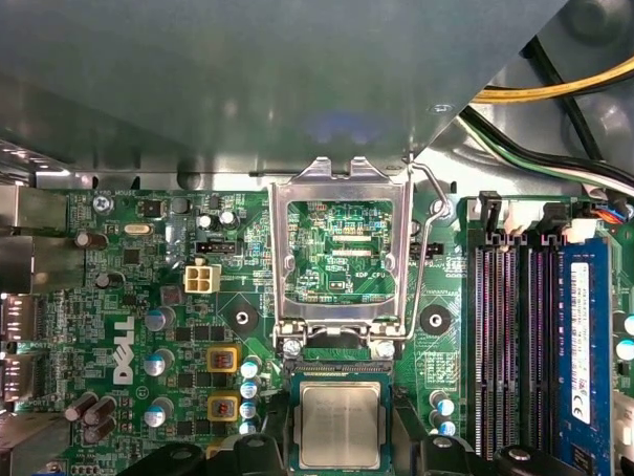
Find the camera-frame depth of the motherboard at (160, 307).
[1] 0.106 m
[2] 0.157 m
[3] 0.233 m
2
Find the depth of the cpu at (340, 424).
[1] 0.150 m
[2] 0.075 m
1
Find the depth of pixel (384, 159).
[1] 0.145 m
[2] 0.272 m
1
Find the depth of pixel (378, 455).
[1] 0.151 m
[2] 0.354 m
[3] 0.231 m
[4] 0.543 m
1
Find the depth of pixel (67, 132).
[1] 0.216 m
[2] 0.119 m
2
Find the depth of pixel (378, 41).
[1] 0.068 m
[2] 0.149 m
1
